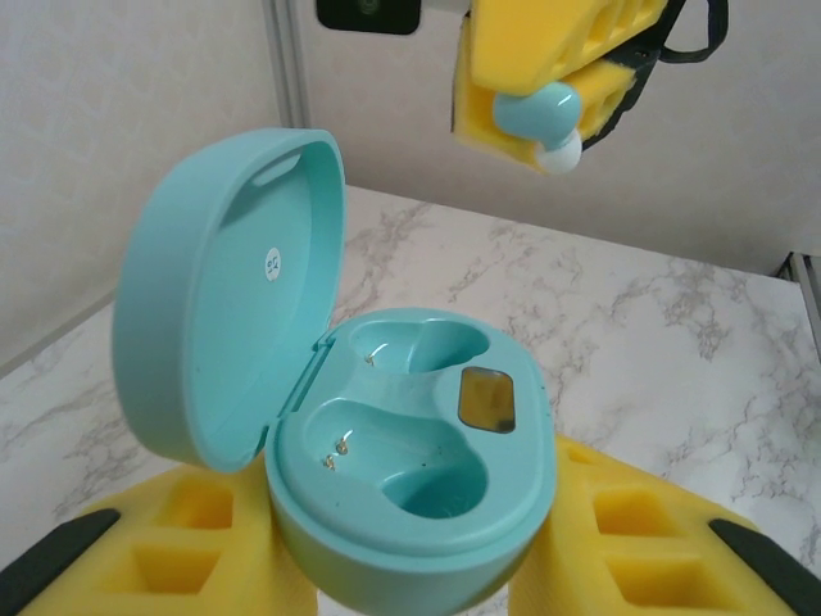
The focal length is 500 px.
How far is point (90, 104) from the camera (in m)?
0.505
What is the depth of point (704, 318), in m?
0.527
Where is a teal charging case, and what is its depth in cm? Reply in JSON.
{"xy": [400, 424], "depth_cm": 7.2}
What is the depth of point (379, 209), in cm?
70.8
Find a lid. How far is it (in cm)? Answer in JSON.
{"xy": [226, 294], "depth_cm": 6.9}
